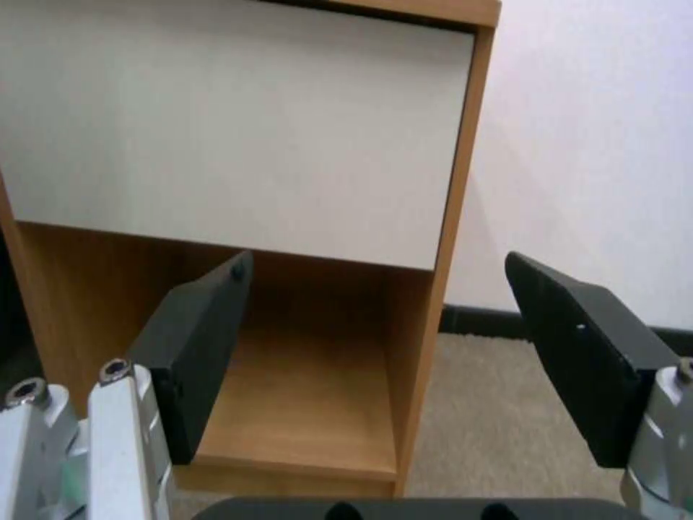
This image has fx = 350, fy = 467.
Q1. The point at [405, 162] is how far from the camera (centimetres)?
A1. 27.7 cm

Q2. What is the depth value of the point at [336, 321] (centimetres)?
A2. 59.5 cm

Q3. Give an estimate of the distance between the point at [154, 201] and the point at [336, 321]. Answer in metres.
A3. 0.357 m

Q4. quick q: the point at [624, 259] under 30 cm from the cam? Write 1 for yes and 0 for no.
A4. 0

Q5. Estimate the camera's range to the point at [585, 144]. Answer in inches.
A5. 23.5 in

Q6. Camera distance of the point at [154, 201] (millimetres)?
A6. 286 mm

